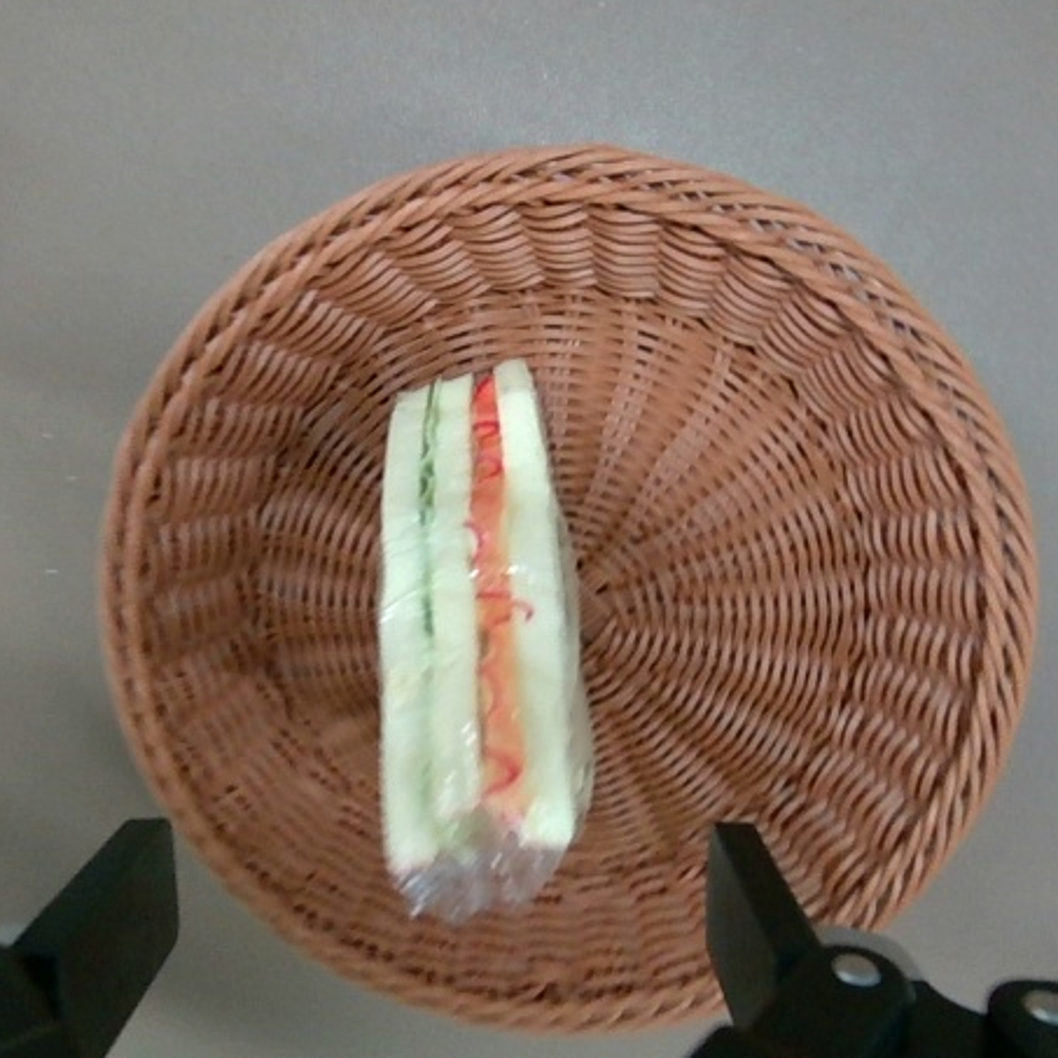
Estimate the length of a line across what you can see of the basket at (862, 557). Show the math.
Actual size ≈ 28.8 cm
Edge pixels: (162, 801), (970, 374)
Size in pixels = √((970 − 162)² + (801 − 374)²) = 914 px
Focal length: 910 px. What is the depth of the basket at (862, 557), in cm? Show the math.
Depth = focal length × actual size / size in pixels = 910 × 28.8 / 914 = 28.7 cm
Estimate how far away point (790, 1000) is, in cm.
9.9
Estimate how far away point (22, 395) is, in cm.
33.4
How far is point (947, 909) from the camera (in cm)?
36.1
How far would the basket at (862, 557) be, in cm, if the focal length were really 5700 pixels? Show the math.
Depth = focal length × actual size / size in pixels = 5700 × 28.8 / 914 = 179.6 cm
